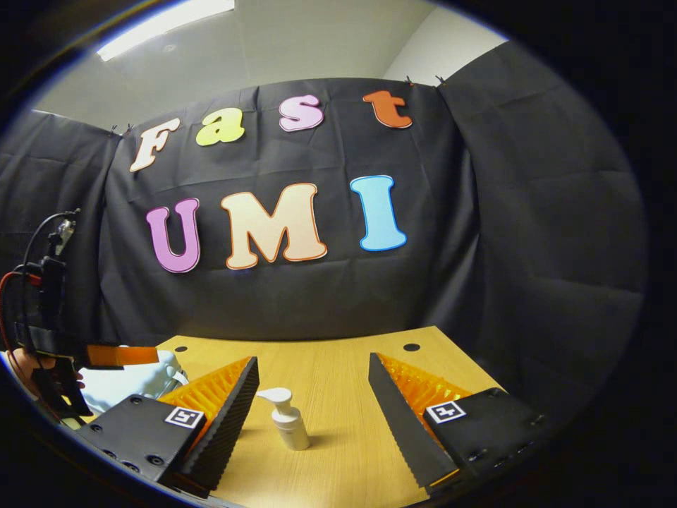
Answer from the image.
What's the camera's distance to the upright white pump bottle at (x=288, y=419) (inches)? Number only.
9.7
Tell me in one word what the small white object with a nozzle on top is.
Bottle
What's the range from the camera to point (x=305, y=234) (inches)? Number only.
31.9
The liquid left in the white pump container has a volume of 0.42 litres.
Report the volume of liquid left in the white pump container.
The white pump container has 0.42 litres of liquid left.
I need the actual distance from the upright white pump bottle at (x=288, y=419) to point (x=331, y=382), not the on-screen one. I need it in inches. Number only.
12.5
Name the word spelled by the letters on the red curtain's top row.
The curtain is black; it's "Fast".
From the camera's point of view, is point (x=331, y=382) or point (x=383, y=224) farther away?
point (x=383, y=224)
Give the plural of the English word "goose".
Geese
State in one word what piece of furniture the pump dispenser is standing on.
Table
